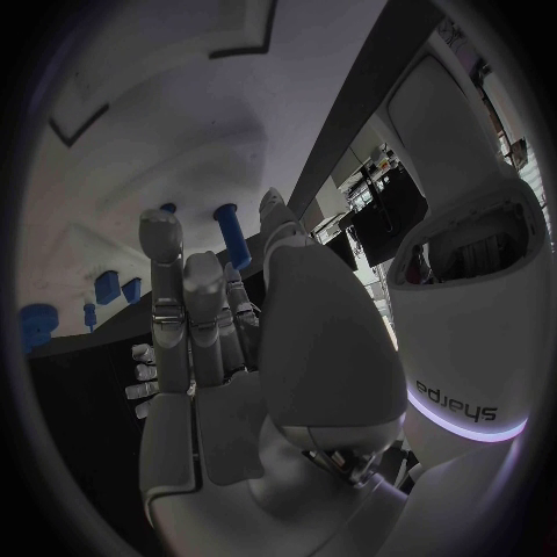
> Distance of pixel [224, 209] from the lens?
11.7 cm
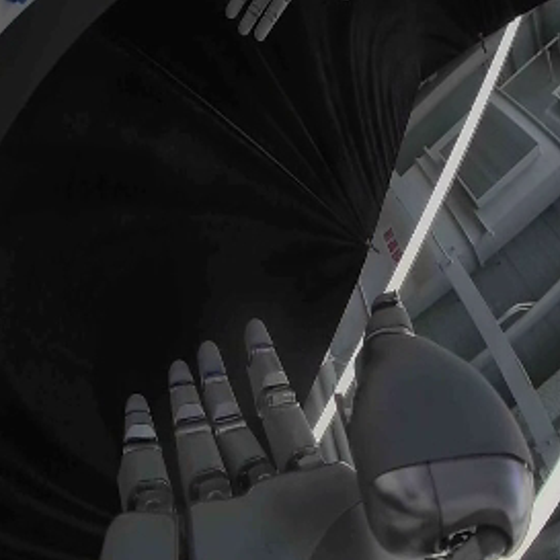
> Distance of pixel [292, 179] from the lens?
89.0 cm
